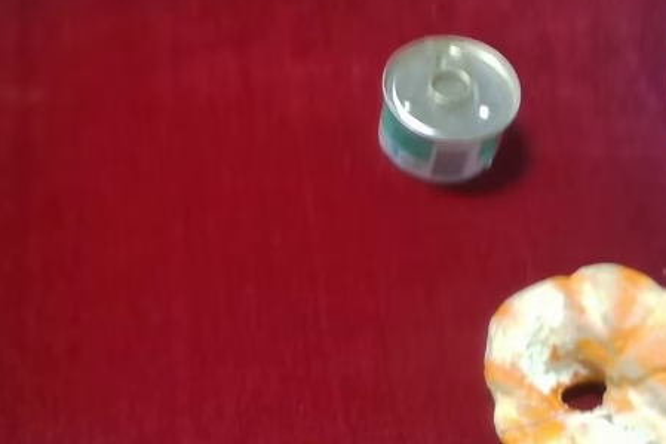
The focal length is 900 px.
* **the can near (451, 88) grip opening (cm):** 6
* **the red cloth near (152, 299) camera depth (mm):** 400
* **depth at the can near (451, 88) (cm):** 43
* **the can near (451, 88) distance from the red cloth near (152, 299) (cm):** 17
